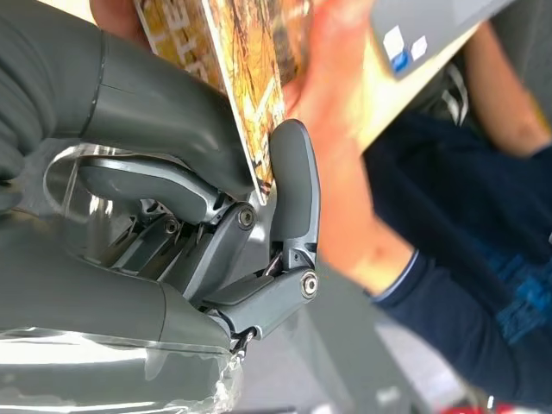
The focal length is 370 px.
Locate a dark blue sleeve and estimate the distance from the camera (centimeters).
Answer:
(451, 312), 38.3 centimeters

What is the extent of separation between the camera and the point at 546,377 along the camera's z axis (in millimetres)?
382

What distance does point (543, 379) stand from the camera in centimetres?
38.2

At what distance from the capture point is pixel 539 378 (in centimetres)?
38.3

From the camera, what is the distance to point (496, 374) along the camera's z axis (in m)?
0.39

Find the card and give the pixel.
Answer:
(247, 64)
